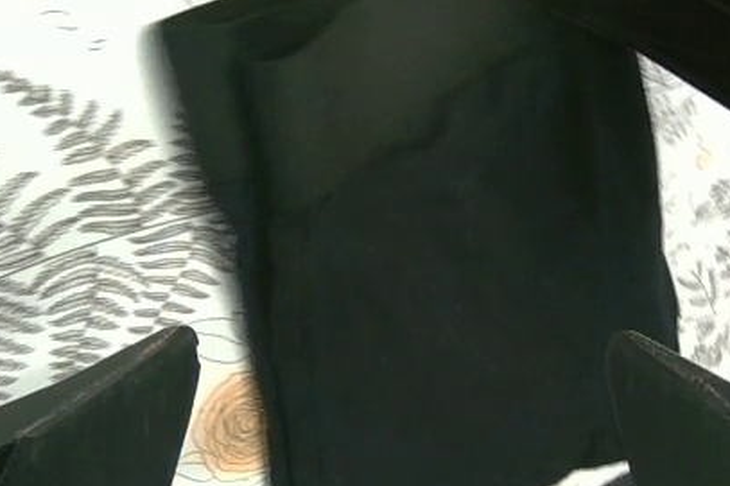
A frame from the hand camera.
The axial distance from the jaws to the black fabric @ (427,153) is 3.4 in.
In the left-right direction, the black fabric @ (427,153) is displaced from the claw by 0.3 in right.
